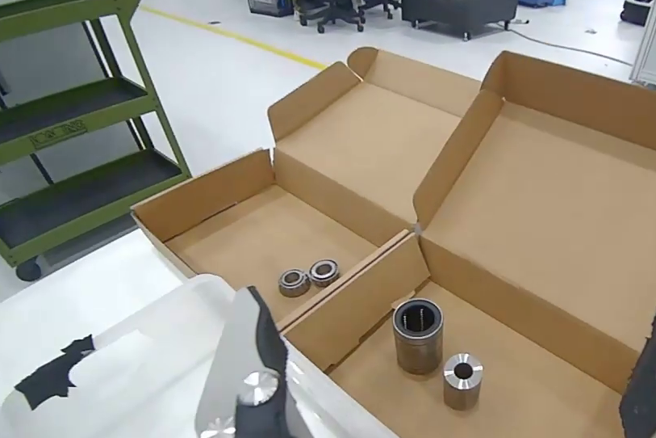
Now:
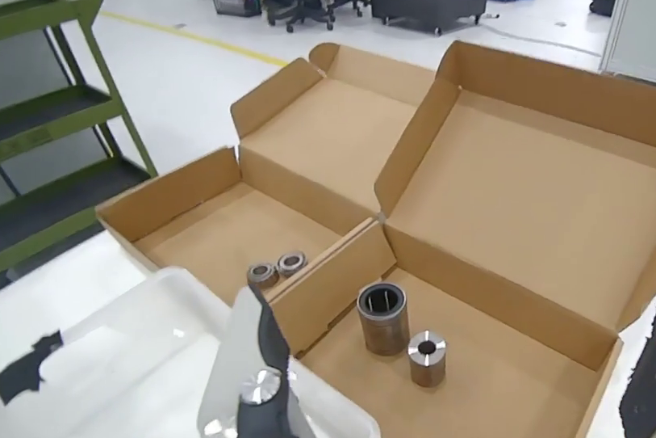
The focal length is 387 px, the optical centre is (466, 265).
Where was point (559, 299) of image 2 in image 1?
[603, 326]
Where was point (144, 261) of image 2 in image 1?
[177, 263]
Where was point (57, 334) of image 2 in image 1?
[89, 338]
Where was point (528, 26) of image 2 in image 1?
[557, 32]
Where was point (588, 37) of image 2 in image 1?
[619, 45]
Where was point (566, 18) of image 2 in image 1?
[597, 25]
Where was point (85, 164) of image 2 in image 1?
[117, 156]
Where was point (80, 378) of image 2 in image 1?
[108, 383]
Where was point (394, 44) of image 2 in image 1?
[424, 48]
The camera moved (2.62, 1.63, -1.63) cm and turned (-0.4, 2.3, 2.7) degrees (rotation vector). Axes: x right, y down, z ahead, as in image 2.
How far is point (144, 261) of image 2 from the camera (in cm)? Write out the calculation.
Match in image 1: (177, 263)
Lens distortion: too large to triangulate
Estimated depth ≈ 47.1 cm
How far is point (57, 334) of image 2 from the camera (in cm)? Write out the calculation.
Match in image 1: (89, 338)
Lens distortion: too large to triangulate
Estimated depth ≈ 32.0 cm
